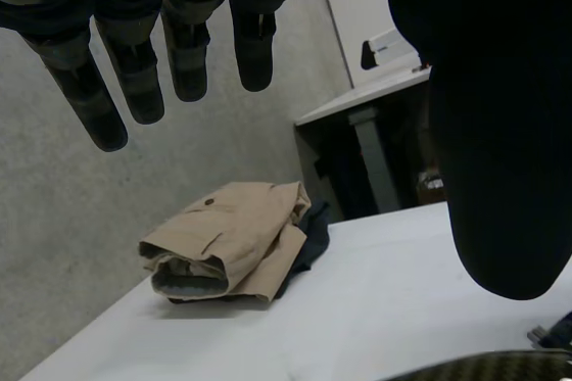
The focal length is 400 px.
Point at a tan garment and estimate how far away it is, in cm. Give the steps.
Location: (235, 242)
Edges: (141, 242), (303, 242)
Size in pixels = 303 - 141 = 162 px
Actual size: about 23.7 cm
Distance from the camera = focal length * actual size / size in pixels = 400 * 23.7 / 162 = 58.5 cm
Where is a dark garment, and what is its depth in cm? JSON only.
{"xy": [314, 224], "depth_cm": 65.1}
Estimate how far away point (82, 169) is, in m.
0.805
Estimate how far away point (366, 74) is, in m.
2.390
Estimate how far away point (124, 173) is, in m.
0.893
